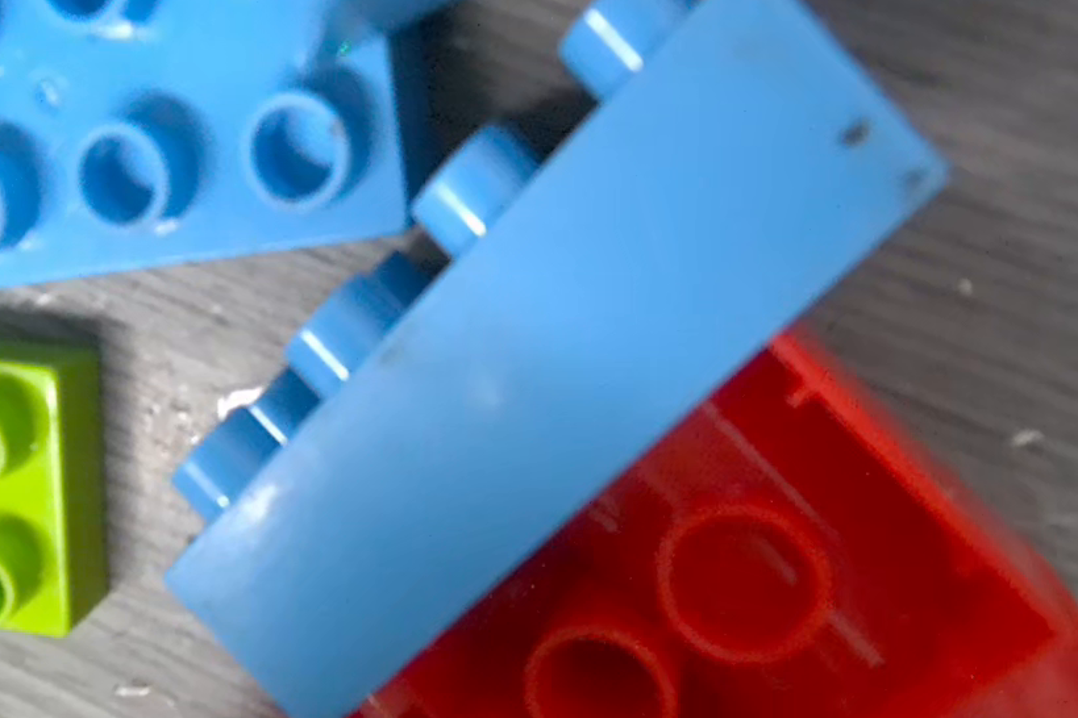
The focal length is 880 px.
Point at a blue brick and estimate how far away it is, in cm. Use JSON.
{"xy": [544, 350], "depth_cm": 6.5}
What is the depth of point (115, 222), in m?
0.077
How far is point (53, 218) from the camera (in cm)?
8.3
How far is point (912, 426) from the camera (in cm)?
9.1
